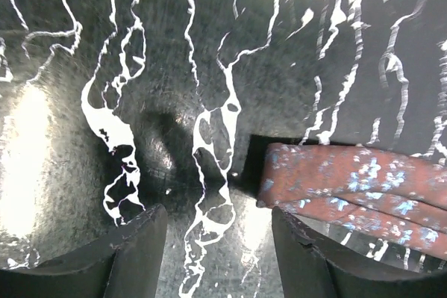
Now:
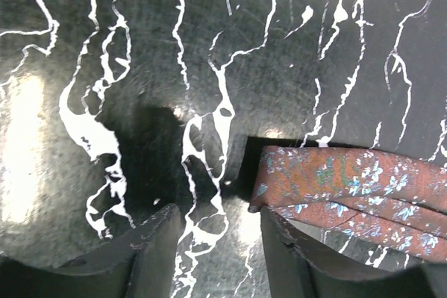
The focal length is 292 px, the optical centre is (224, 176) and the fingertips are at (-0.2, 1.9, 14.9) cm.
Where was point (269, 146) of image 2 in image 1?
[274, 143]
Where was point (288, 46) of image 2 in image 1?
[290, 46]
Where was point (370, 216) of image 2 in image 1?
[370, 210]
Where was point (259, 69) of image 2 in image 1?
[264, 67]
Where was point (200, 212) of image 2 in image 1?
[209, 202]
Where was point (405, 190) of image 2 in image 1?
[403, 186]
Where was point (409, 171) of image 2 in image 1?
[406, 167]
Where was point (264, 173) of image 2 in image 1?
[270, 169]
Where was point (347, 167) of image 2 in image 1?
[346, 164]
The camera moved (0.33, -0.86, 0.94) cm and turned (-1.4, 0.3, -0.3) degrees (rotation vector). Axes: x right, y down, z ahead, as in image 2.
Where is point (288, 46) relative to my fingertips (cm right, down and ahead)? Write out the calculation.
Same point in image 1: (290, 46)
Lens distortion: small
Corrected for the turn = (290, 46) rotated by (1.4, -0.3, 0.3) degrees = (290, 38)
Disparity in y = 38 - 46 = -8 px, too small to triangulate
Depth by eye ~ 14.9 cm
Right of the camera = (x - centre x) * depth / focal length = (288 - 224) * 14.9 / 292 = 3.3 cm
Down from the camera = (y - centre y) * depth / focal length = (46 - 176) * 14.9 / 292 = -6.6 cm
From the fingertips = (right, down, depth) - fingertips = (3.3, -6.6, 14.9) - (-0.2, 1.9, 14.9) = (3.5, -8.5, 0.0) cm
Between the fingers? no
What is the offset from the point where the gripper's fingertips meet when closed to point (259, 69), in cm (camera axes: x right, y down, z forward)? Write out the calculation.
Same point in image 1: (264, 67)
Lens distortion: small
Corrected for the turn = (264, 67) rotated by (1.4, -0.3, 0.3) degrees = (263, 59)
Disparity in y = 59 - 69 = -10 px
Pixels from centre = 59 - 176 = -117 px
Depth = (focal length * move down - pixels from centre * move ahead) / disparity = (292 * (-0.86) - (-117) * 0.94) / (-10) = (-251.12 - (-109.98)) / (-10) = -141.14 / (-10) = 14.1 cm
Right of the camera = (x - centre x) * depth / focal length = (259 - 224) * 14.1 / 292 = 1.7 cm
Down from the camera = (y - centre y) * depth / focal length = (69 - 176) * 14.1 / 292 = -5.2 cm
From the fingertips = (right, down, depth) - fingertips = (1.7, -5.2, 14.1) - (-0.2, 1.9, 14.9) = (1.9, -7.1, -0.8) cm
Between the fingers? no
